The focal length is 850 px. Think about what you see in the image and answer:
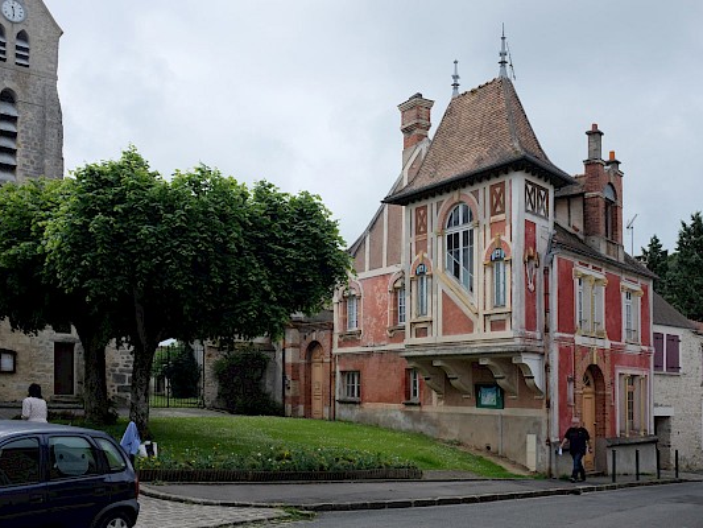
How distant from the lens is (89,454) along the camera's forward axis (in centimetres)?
939

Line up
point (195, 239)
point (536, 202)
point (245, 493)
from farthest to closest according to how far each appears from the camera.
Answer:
1. point (536, 202)
2. point (195, 239)
3. point (245, 493)

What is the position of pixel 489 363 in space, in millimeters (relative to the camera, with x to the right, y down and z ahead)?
(3923, 2820, 24112)

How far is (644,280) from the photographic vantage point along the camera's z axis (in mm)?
30505

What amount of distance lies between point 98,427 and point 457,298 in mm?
10618

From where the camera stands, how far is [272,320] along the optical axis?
66.5ft

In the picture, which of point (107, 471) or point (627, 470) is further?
point (627, 470)

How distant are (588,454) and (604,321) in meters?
4.25

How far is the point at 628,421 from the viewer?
28.5 meters

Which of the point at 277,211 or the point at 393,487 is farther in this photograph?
the point at 277,211

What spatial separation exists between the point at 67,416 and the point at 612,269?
17846 mm

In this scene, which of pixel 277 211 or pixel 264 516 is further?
pixel 277 211

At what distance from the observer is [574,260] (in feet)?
84.7

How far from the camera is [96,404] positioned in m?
23.2

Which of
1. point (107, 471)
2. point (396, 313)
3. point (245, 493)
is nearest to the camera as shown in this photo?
point (107, 471)

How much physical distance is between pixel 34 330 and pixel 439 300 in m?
11.5

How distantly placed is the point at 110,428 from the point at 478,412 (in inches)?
421

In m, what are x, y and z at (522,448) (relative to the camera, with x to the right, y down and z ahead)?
(4.88, 5.24, 24.23)

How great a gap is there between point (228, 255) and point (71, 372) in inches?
711

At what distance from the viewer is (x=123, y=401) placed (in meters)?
35.6

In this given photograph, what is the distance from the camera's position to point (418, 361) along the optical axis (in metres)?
26.3

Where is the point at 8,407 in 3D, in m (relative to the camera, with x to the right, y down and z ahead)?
(-11.93, 4.98, 29.81)

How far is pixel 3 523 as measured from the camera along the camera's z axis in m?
8.18
